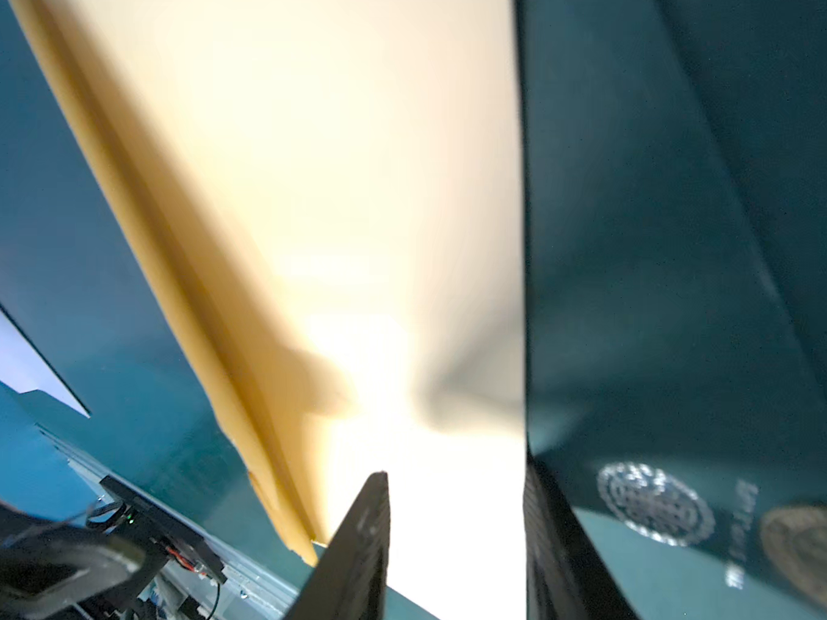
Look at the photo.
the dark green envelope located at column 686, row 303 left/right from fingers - 34 mm to the right
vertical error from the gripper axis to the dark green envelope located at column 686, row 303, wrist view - 56 mm up
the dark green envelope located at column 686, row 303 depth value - 60 mm
